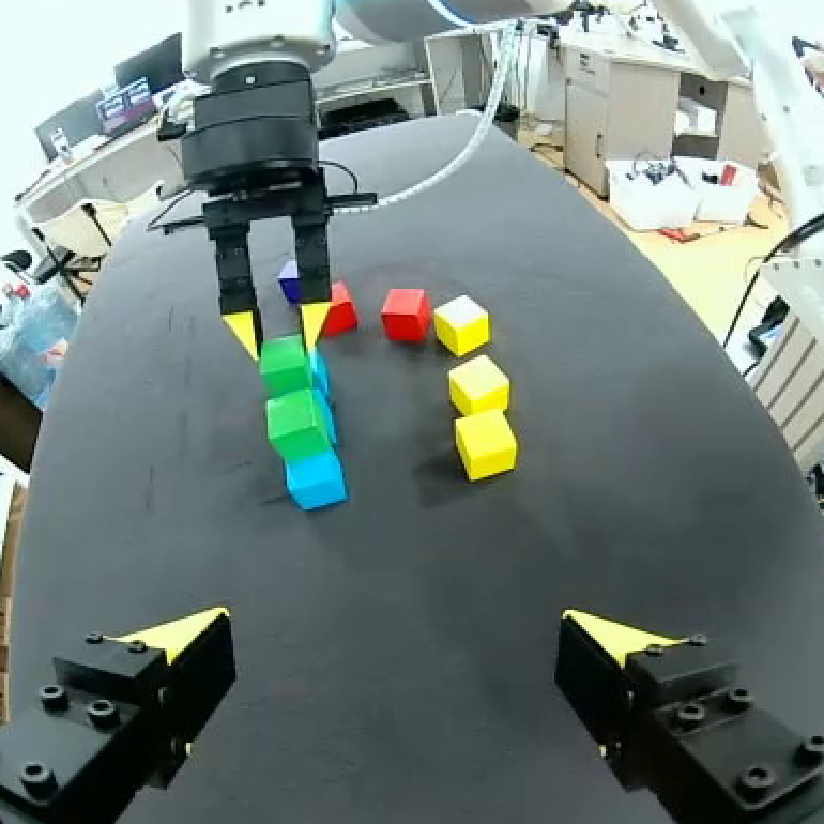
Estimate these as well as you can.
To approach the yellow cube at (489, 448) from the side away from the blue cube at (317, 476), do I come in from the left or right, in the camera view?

Right

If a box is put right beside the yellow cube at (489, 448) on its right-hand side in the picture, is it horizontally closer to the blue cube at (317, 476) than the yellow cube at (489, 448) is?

No

